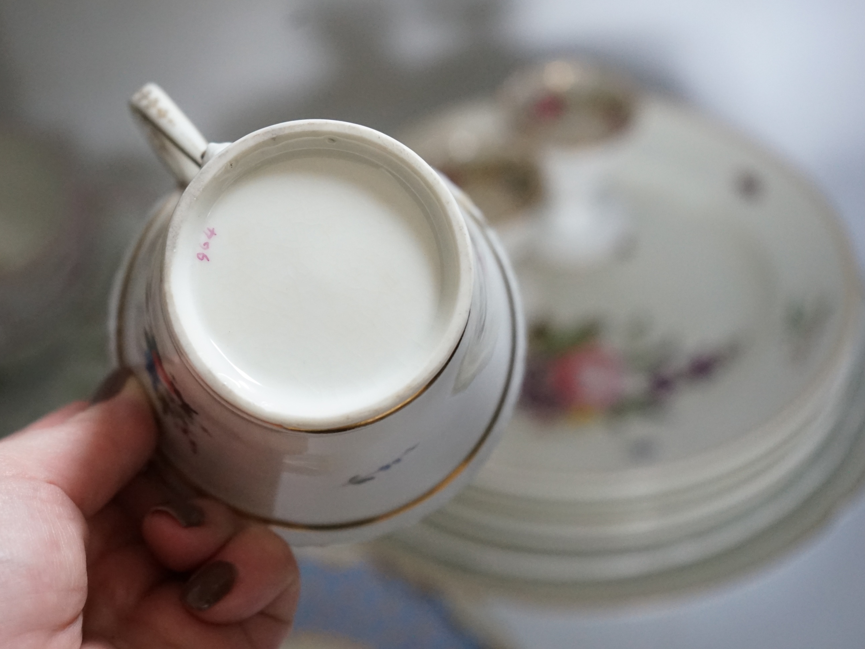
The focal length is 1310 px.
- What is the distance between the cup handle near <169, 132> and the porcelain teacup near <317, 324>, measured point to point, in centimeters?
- 5.0 cm.
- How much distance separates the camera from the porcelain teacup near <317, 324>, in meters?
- 0.238 m.
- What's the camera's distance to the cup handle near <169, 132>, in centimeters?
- 25.6 cm.
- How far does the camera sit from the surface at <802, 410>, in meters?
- 0.423 m.
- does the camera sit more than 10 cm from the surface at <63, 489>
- Yep.
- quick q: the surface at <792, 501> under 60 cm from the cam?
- Yep.
